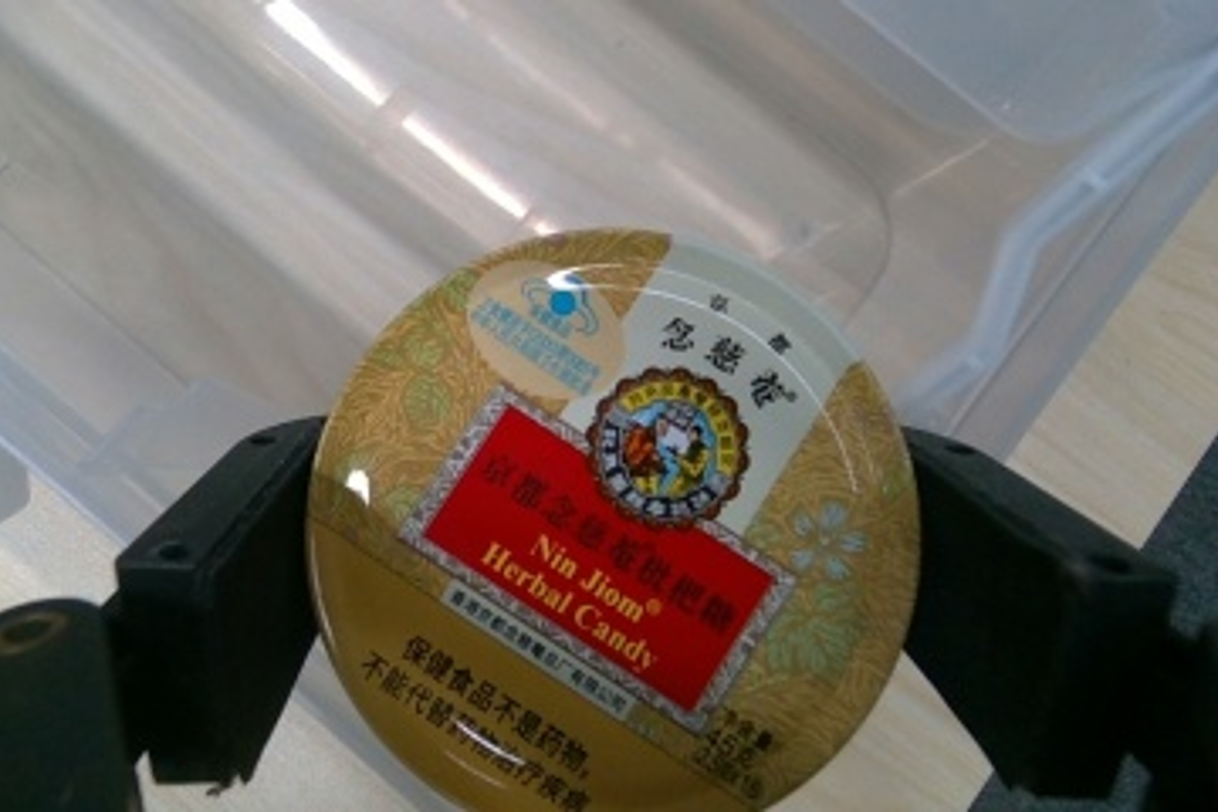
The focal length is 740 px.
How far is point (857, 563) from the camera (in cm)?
7.8
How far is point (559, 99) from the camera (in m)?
0.22
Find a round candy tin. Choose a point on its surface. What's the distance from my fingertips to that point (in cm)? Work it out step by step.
Where the fingertips would meet: at (580, 462), depth: about 11.2 cm
Round candy tin: at (617, 509), depth: about 7.9 cm
Forward = object depth - fingertip depth = 7.9 - 11.2 = -3.3 cm
Right of the fingertips: about 0.1 cm
Down from the fingertips: about 0.3 cm
Distance = sqrt(forward^2 + right^2 + down^2) = sqrt((-3.3)^2 + 0.1^2 + 0.3^2) = 3.3 cm
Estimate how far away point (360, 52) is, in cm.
21.9
